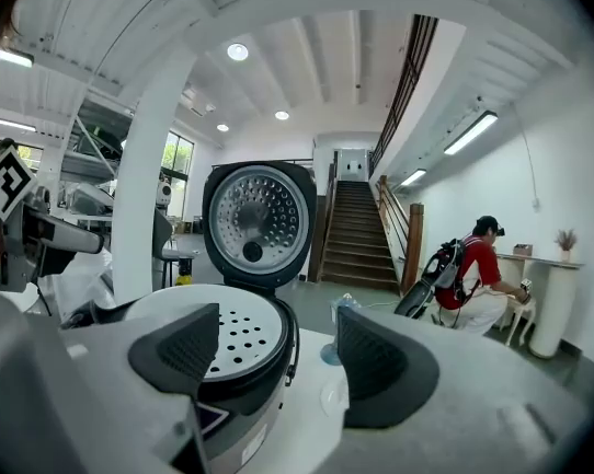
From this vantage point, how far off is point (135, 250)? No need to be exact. Its depth is about 83 cm.
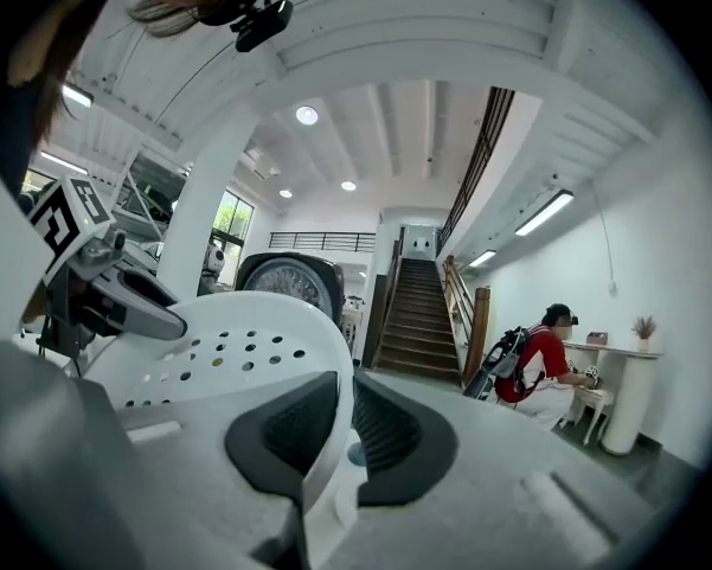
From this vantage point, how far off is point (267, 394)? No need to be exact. Its depth is about 7 cm.
